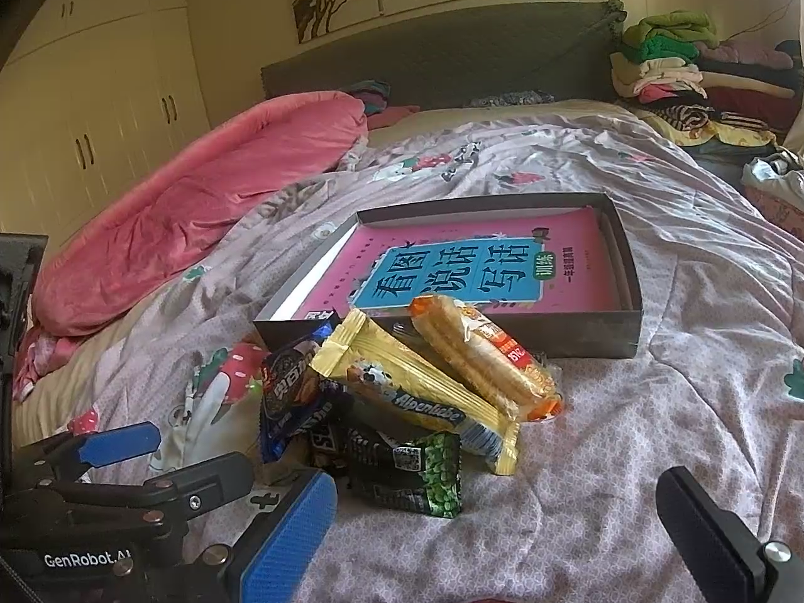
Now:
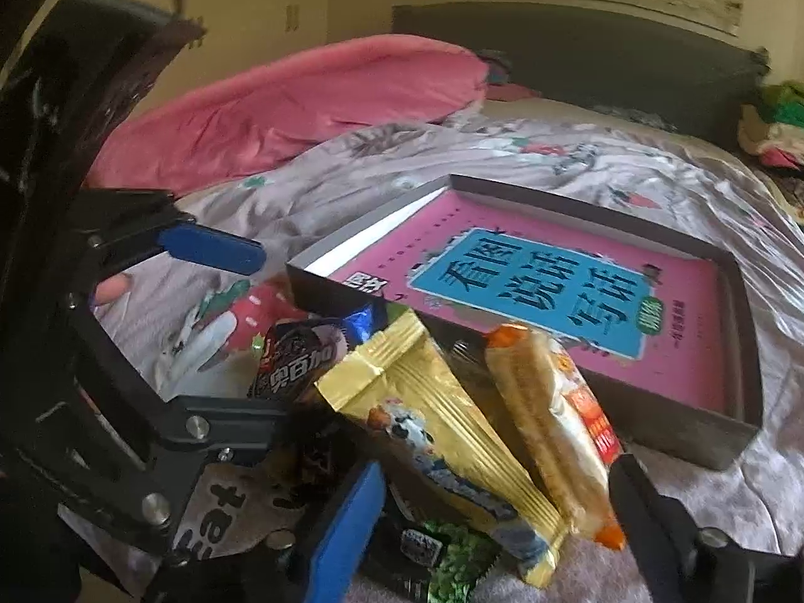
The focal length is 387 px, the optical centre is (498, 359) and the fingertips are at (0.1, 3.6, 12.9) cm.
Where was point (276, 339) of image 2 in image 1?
[269, 365]
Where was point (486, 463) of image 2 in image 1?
[431, 383]
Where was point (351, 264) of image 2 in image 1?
[302, 307]
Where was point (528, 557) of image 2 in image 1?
[488, 450]
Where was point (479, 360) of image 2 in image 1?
[414, 332]
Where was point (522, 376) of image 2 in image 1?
[440, 327]
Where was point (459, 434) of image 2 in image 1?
[407, 369]
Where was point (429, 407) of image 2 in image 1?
[383, 358]
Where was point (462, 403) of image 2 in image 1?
[403, 350]
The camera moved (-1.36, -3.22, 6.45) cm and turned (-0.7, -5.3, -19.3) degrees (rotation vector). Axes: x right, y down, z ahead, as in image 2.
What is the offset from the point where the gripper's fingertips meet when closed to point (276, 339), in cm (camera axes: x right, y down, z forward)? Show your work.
Same point in image 1: (269, 365)
Lens distortion: too large to triangulate
Depth ≈ 15.0 cm
Right of the camera ≈ -9.8 cm
Down from the camera ≈ -0.9 cm
Offset = (right, down, depth) − fingertips = (-9.8, -0.9, 15.0) − (0.1, 3.6, 12.9) = (-9.9, -4.5, 2.1) cm
Is that point where the fingertips would close? no
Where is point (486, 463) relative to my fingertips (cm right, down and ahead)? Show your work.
Same point in image 1: (431, 383)
Lens distortion: small
Corrected for the turn = (431, 383) rotated by (0.7, 5.3, 19.3) degrees = (463, 361)
Shift in y = 361 − 463 = -102 px
Pixels from centre = 361 − 359 = 2 px
Depth = (focal length × move down − pixels from centre × move ahead) / shift = (387 × (-3.22) − 2 × 6.45) / (-102) = (-1246.14 − 12.9) / (-102) = -1259.04 / (-102) = 12.3 cm
Right of the camera = (x − centre x) × depth / focal length = (486 − 498) × 12.3 / 387 = -0.4 cm
Down from the camera = (y − centre y) × depth / focal length = (463 − 359) × 12.3 / 387 = 3.3 cm
Offset = (right, down, depth) − fingertips = (-0.4, 3.3, 12.3) − (0.1, 3.6, 12.9) = (-0.5, -0.3, -0.6) cm
Is that point where the fingertips would close? yes
